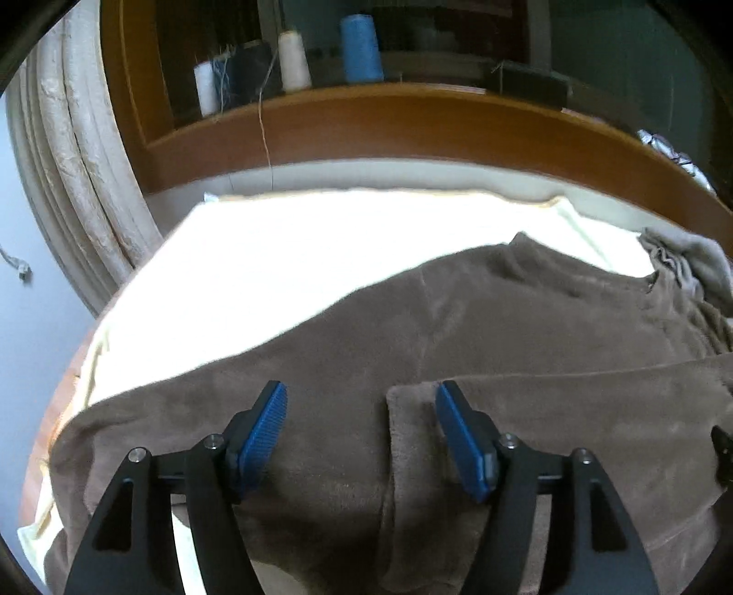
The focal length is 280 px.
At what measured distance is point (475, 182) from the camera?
1.174 ft

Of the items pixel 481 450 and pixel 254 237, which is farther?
pixel 254 237

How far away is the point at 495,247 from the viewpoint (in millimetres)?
236

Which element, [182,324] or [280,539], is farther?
[182,324]

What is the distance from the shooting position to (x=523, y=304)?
20.3 cm

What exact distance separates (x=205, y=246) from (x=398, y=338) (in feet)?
0.968

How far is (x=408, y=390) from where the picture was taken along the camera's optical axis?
15.8cm

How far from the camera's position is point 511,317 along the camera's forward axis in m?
0.196

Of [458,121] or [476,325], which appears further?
[458,121]

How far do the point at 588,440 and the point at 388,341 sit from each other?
0.154 meters

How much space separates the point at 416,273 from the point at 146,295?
0.312 metres

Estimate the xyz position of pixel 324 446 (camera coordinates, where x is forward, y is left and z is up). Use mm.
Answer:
(143, 20, -76)

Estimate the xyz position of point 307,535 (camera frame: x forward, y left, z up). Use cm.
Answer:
(10.8, 2.7, -11.4)

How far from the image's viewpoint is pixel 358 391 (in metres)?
0.168

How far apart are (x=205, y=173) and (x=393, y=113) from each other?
0.344 meters

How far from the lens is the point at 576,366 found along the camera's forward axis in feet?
0.519

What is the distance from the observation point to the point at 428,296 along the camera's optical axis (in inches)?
8.55
